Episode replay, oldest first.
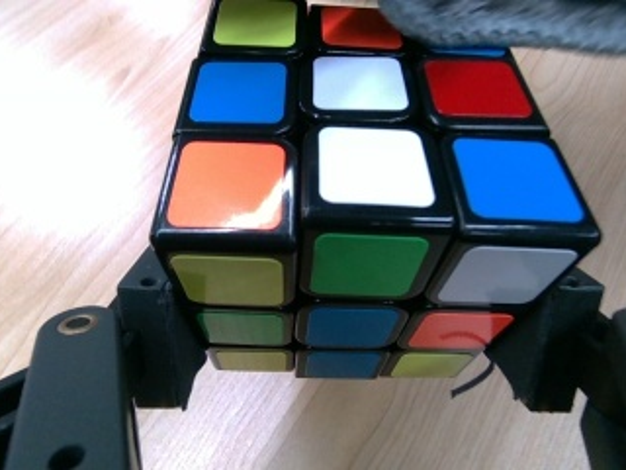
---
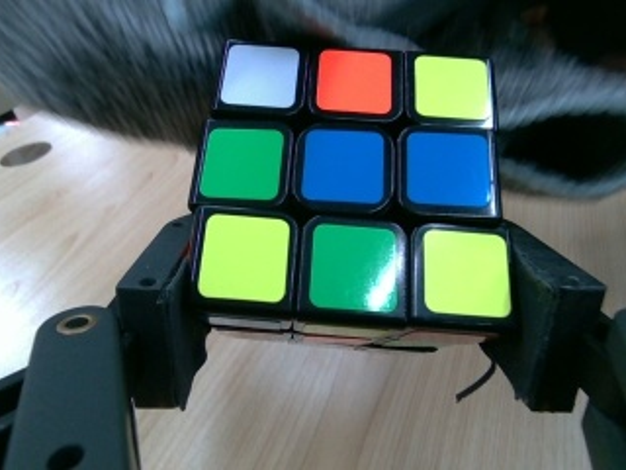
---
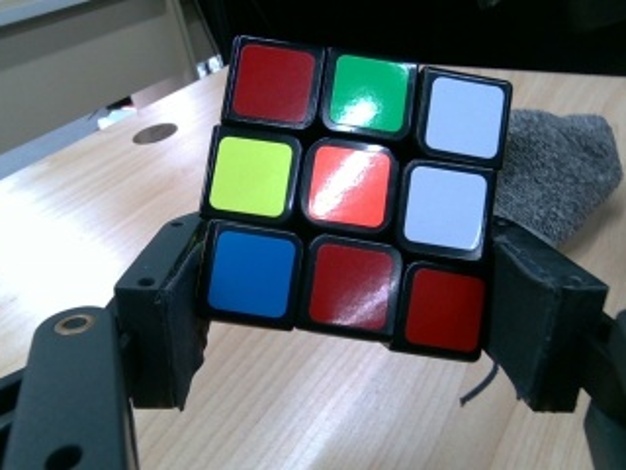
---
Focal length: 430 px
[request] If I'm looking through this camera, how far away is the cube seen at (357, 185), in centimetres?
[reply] Roughly 9.0 centimetres
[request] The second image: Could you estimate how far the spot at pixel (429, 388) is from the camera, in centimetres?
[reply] Roughly 18.6 centimetres
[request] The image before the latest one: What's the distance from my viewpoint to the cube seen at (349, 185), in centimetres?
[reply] Roughly 8.6 centimetres
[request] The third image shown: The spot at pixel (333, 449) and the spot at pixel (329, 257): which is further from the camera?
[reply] The spot at pixel (333, 449)
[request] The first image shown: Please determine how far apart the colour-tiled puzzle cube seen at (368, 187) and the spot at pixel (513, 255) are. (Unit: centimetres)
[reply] Roughly 2.0 centimetres
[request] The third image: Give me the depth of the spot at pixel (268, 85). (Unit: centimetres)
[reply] Roughly 9.1 centimetres
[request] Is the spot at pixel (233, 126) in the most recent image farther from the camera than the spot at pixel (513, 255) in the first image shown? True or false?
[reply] True
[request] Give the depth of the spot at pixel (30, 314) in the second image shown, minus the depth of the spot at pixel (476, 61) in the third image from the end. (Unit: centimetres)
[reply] 17.1 centimetres
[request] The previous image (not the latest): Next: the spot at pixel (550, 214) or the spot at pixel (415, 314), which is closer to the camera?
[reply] The spot at pixel (415, 314)
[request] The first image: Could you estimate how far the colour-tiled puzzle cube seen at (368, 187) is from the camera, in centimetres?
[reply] Roughly 5.1 centimetres
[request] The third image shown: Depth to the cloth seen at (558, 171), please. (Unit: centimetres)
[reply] Roughly 24.2 centimetres
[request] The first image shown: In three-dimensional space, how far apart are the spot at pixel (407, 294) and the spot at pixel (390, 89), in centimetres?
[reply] Roughly 3.0 centimetres
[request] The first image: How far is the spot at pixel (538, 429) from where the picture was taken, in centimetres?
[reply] Roughly 13.1 centimetres
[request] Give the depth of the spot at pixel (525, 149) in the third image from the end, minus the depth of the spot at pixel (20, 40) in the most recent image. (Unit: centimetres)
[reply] -123.6 centimetres
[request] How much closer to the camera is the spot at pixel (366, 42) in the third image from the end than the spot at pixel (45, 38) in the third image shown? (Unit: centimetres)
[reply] 128.0 centimetres
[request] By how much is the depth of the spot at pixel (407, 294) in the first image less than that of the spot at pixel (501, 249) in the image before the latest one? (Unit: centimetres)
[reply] 2.3 centimetres
